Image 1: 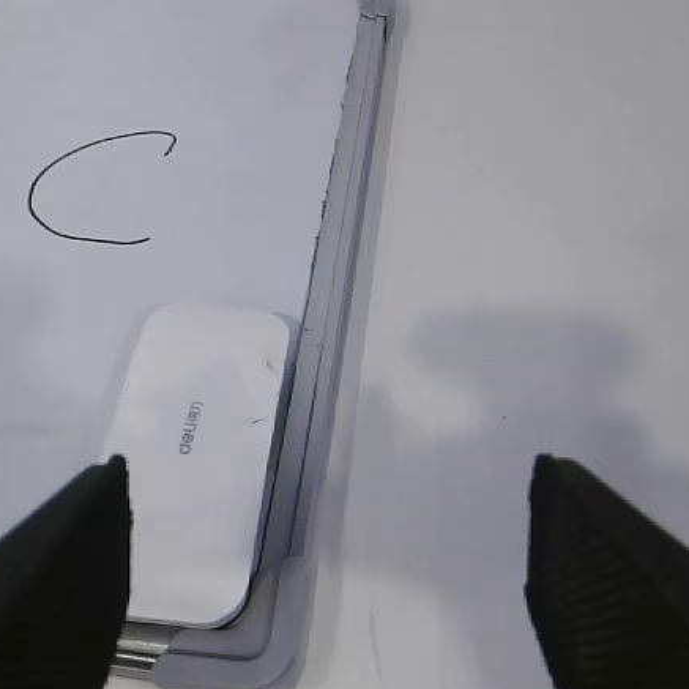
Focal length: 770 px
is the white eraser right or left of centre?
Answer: left
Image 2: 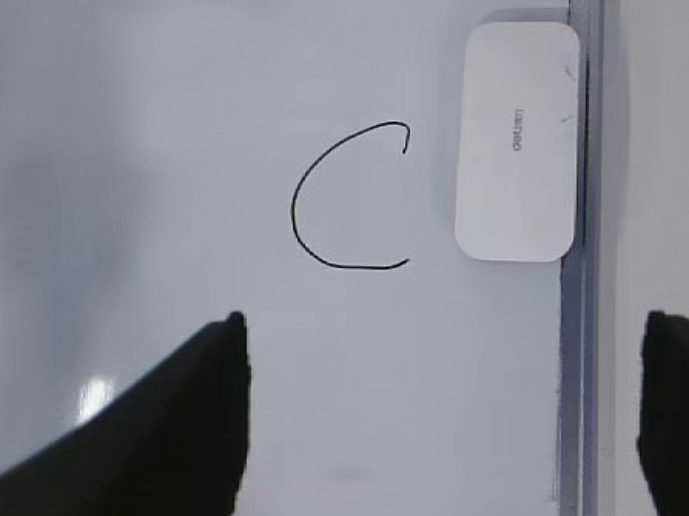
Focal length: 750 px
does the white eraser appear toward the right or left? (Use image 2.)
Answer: right
